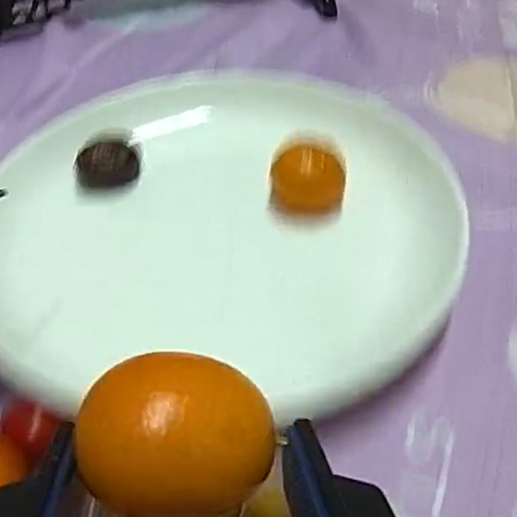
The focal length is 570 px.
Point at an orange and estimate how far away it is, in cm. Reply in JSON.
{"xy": [174, 433], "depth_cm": 10.0}
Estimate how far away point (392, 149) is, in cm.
30.2
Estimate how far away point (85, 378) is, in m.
0.240
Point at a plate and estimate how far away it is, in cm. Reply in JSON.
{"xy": [70, 279], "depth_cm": 28.5}
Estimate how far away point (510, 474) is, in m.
0.190
